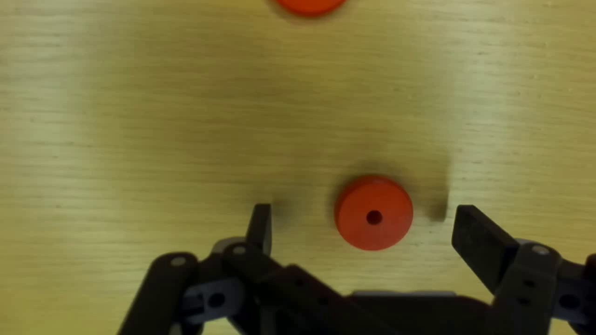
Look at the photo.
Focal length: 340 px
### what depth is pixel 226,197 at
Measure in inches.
6.5 inches

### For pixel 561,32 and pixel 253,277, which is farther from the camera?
pixel 561,32

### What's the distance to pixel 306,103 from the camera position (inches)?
6.0 inches

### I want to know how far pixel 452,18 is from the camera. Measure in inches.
5.6 inches

